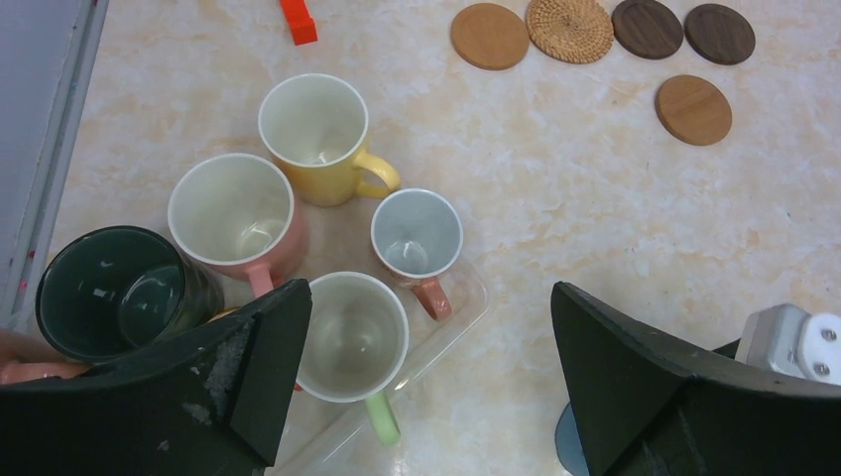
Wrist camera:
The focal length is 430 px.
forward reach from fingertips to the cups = 0.245 metres
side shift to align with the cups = Left 0.103 metres
